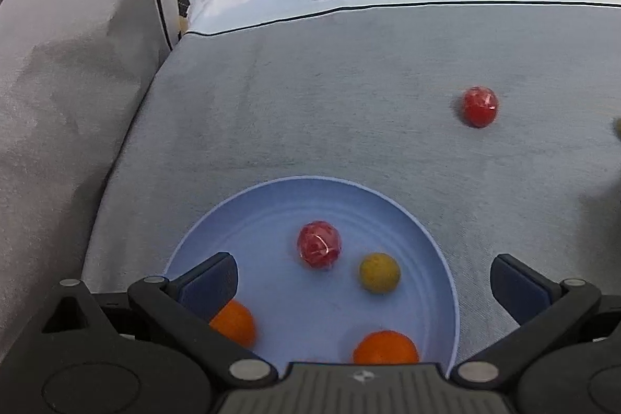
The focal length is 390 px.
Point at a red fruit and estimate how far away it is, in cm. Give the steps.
Pixel: (480, 100)
Edges: (480, 87), (480, 127)
Span in pixels = 127 - 87 = 40 px
Actual span: about 3.4 cm
Distance from the camera = focal length * actual span / span in pixels = 390 * 3.4 / 40 = 33.1 cm
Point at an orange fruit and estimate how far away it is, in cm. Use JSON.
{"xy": [381, 348], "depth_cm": 20.2}
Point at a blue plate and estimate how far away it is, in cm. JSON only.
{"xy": [312, 315], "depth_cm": 23.9}
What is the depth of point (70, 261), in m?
0.225
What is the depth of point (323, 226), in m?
0.248
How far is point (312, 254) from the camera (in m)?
0.243
